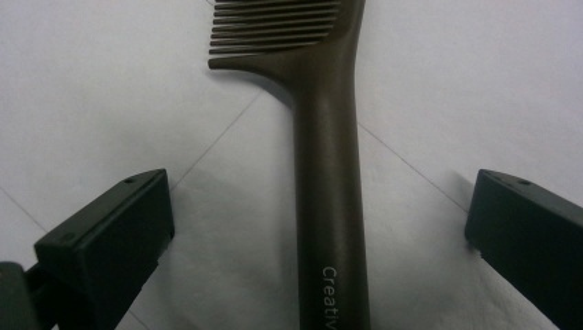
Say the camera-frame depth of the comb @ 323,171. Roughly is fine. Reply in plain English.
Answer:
The camera is 80 millimeters from the comb @ 323,171.
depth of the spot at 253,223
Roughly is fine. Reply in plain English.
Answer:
Estimated at 95 millimeters.
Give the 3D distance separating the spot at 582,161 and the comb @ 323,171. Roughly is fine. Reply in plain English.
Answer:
I get 87 millimeters.
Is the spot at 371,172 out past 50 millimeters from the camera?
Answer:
yes
